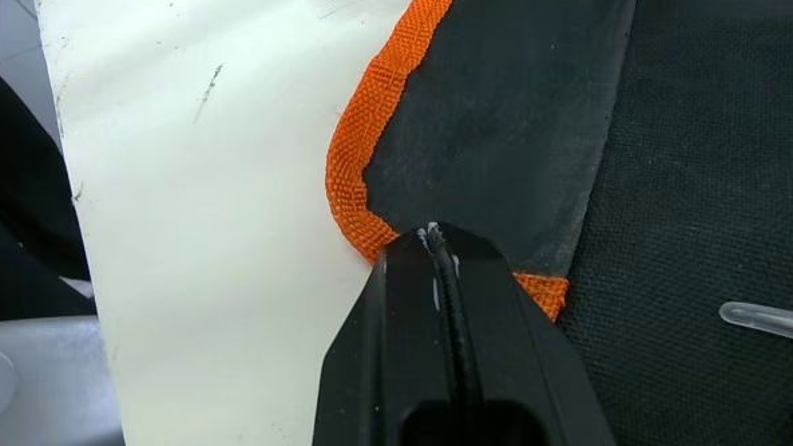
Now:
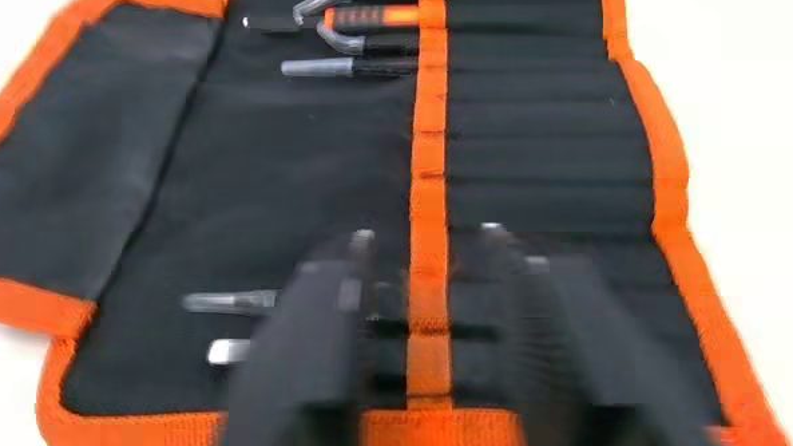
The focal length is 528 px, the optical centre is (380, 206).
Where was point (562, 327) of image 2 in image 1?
on the gripper
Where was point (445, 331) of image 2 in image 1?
out of view
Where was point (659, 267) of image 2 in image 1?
out of view
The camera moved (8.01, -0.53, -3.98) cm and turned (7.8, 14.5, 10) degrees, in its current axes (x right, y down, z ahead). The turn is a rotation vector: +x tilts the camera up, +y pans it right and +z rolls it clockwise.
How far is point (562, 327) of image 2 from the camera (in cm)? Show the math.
Same point in image 1: it moves with the camera, so can't triangulate
Estimated depth ≈ 6.6 cm
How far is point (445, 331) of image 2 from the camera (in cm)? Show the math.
Same point in image 1: out of view, so can't triangulate
Estimated depth ≈ 11.1 cm
